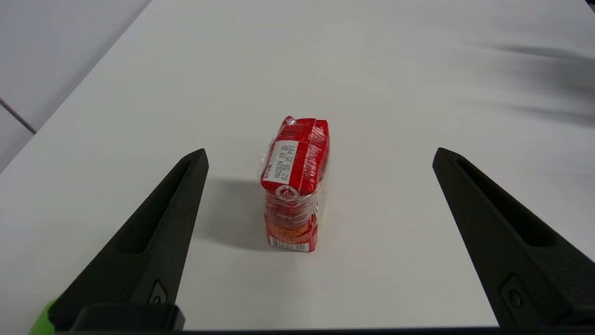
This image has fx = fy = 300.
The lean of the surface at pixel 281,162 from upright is 81°.
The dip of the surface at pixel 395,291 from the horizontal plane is 0°.
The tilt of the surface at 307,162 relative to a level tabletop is 16°.
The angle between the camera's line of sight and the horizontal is 55°.
